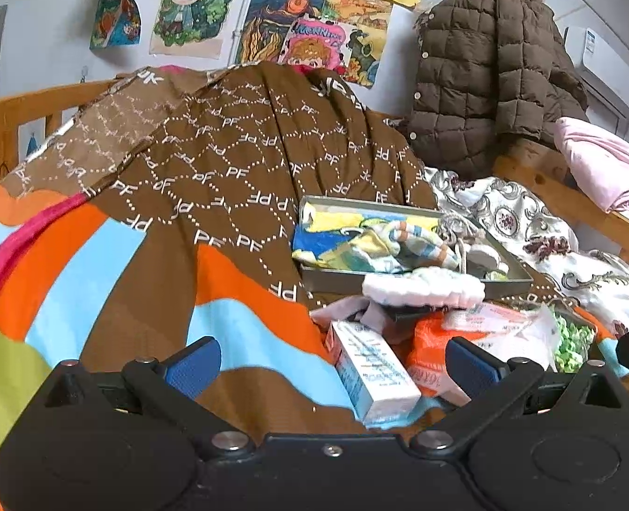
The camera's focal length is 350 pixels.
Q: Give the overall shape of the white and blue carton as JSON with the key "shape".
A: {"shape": "rectangular box"}
Q: Depth comparison between point column 384, row 439 and point column 240, row 204: which is farther?
A: Point column 240, row 204
Q: Depth check: is point column 292, row 475 in front of the brown patterned quilt at pixel column 245, row 157 from the camera's point of view? Answer yes or no.
A: Yes
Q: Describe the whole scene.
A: A bed with a wooden frame is covered by a brown patterned blanket with bright stripes, and a shallow tray of fabric items, a small carton and some plastic packages lie on it. A dark quilted jacket and a folded pink cloth are at the back right, with colourful pictures on the wall behind. Black gripper parts with blue pads show along the bottom edge.
Q: How far from the camera would you say the white-blue carton at pixel column 375, row 376 is? (Unit: millimeters)
A: Approx. 301 mm
Q: Of the striped colourful blanket at pixel column 95, row 288 and point column 132, row 199, which is a longer way from the camera?
A: Point column 132, row 199
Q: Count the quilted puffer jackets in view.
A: There is one quilted puffer jacket.
